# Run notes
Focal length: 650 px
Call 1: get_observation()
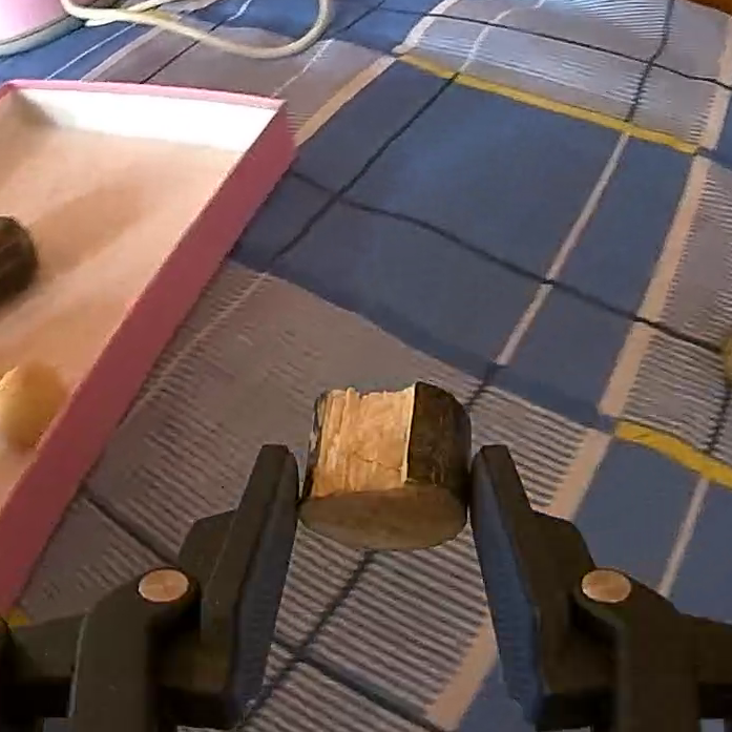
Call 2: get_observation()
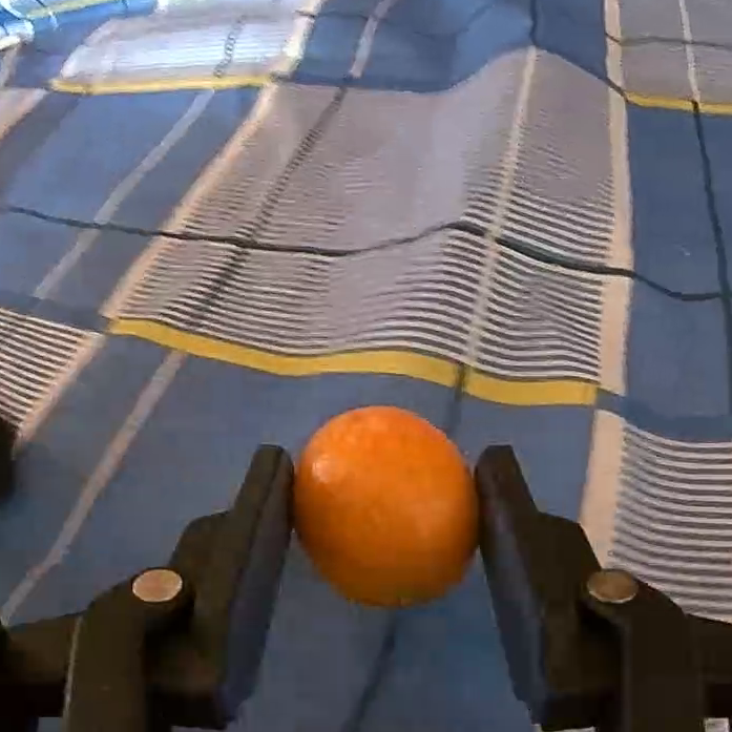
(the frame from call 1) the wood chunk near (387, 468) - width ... 1 inch.
